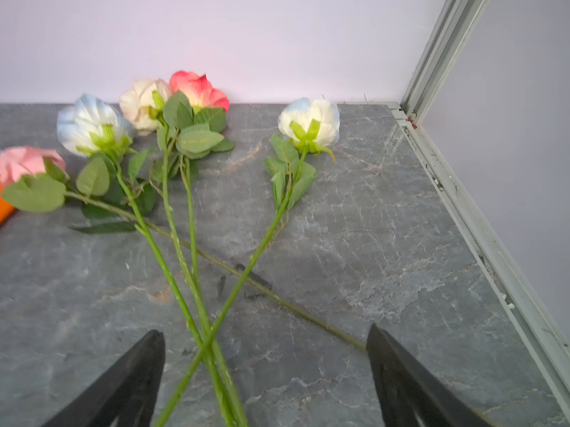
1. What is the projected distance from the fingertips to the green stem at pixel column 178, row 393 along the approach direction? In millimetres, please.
Around 38 millimetres
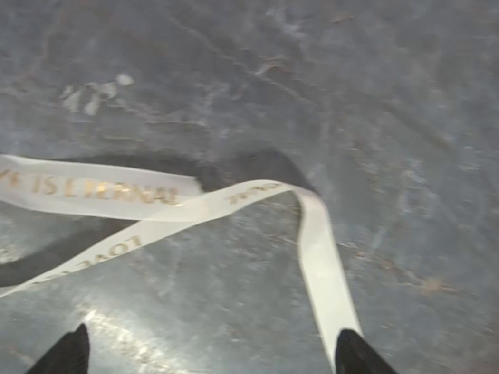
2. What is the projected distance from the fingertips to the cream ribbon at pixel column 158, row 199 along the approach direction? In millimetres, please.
Around 95 millimetres
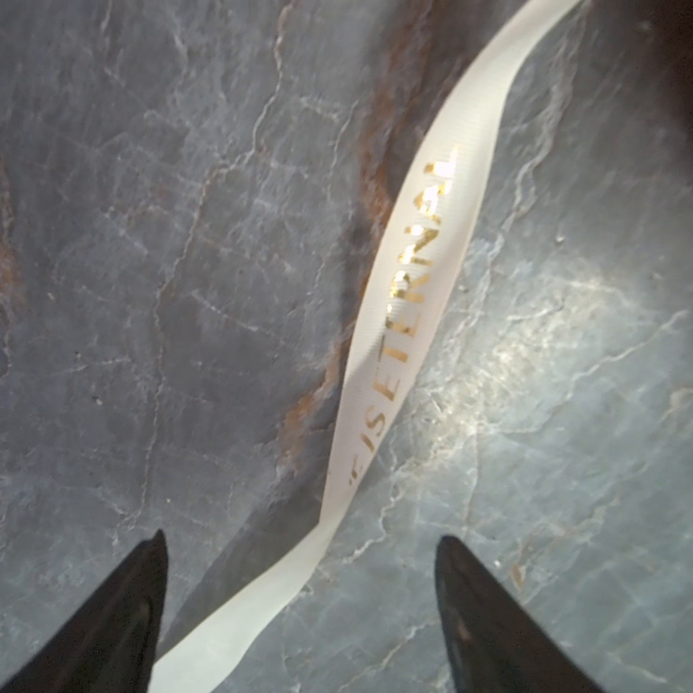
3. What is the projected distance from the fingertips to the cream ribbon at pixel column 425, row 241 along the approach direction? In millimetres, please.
Around 41 millimetres
